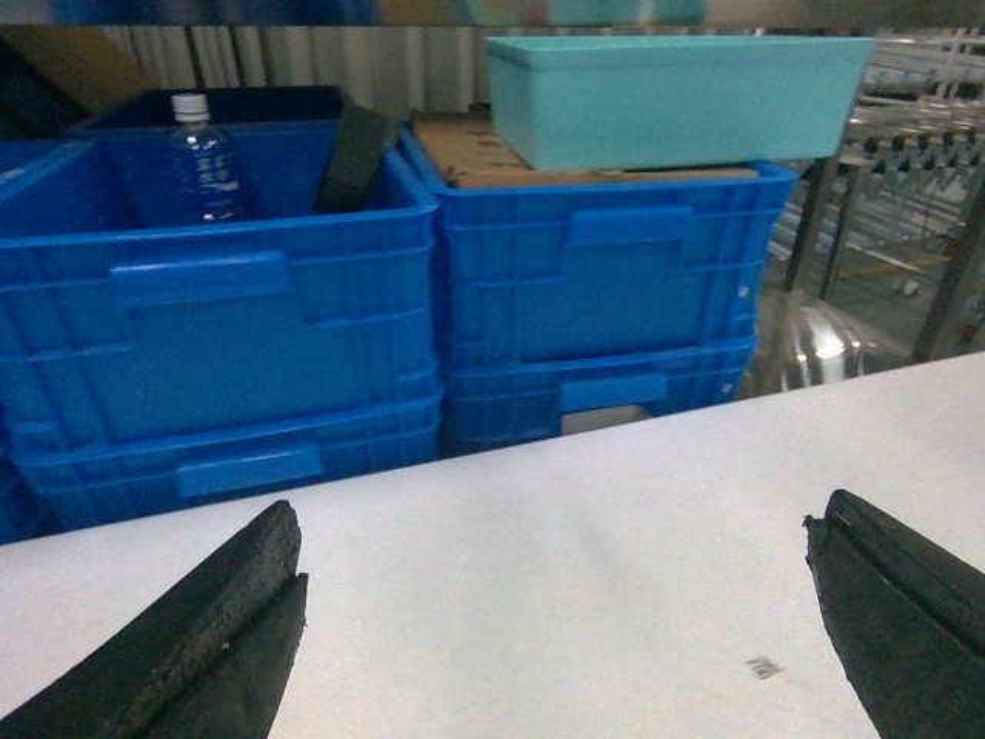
Input: In order to align with the big blue rectangular crate near 148,324, should the arm translate left or right? Answer in a sentence.
Output: The answer is left.
Input: How far forward along the tool axis does the big blue rectangular crate near 148,324 sit relative to the gripper's fingertips, in centimetres? A rough figure will do. Tell me briefly.
Output: 30 centimetres or so.
